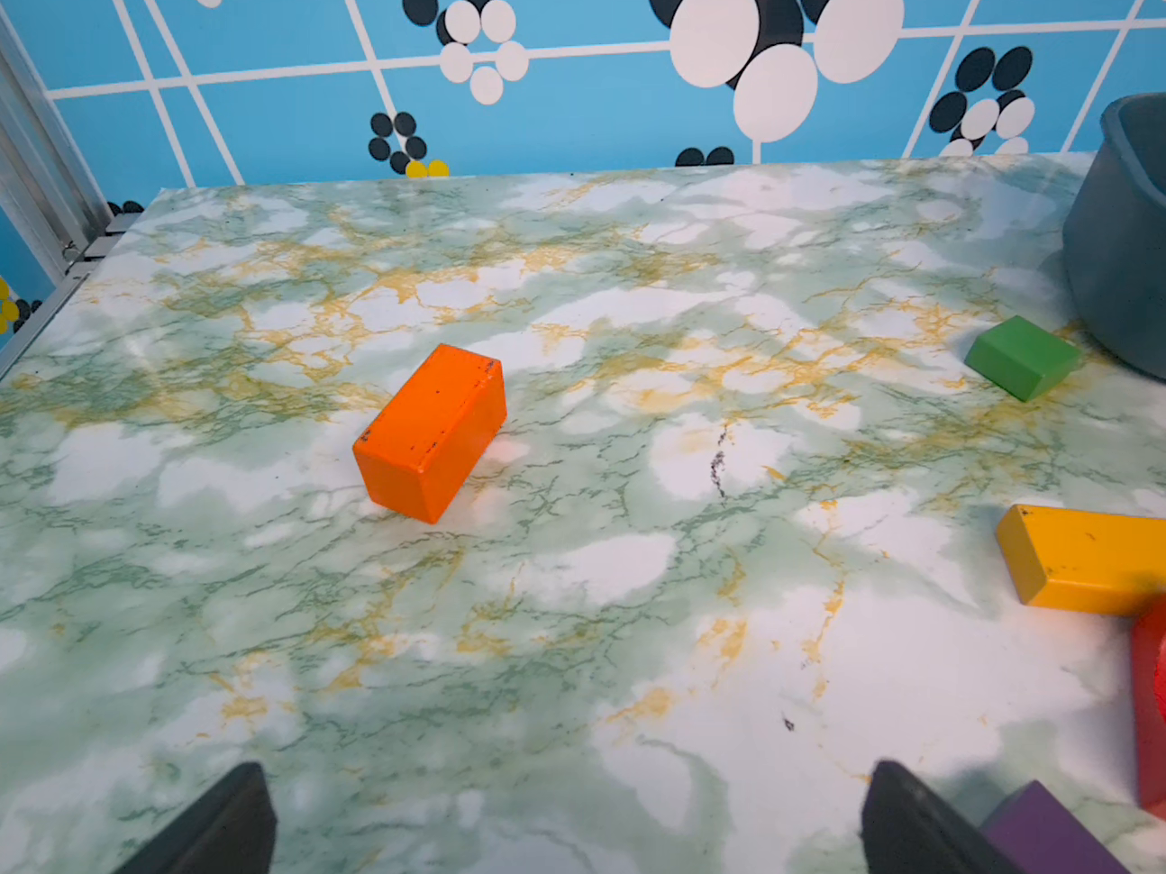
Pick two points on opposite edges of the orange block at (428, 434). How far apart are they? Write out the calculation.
Actual span ~ 6.5 cm
Edge pixels: (381, 504), (481, 356)
Span in pixels = sqrt((481 - 381)**2 + (504 - 356)**2) = 179 px
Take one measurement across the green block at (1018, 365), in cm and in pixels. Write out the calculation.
Actual span ~ 3.1 cm
Edge pixels: (1004, 388), (1042, 329)
Span in pixels = sqrt((1042 - 1004)**2 + (388 - 329)**2) = 70 px
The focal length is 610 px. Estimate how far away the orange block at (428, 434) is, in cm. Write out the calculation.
Distance from the camera = focal length * actual span / span in pixels = 610 * 6.5 / 179 = 22.2 cm
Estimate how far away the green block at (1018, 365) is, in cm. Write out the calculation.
Distance from the camera = focal length * actual span / span in pixels = 610 * 3.1 / 70 = 27.0 cm
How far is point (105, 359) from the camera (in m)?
0.288
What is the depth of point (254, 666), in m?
0.190
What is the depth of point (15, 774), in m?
0.171
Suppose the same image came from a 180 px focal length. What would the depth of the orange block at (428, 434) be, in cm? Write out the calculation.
Distance from the camera = focal length * actual span / span in pixels = 180 * 6.5 / 179 = 6.5 cm
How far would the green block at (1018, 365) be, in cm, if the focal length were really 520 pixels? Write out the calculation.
Distance from the camera = focal length * actual span / span in pixels = 520 * 3.1 / 70 = 23.0 cm
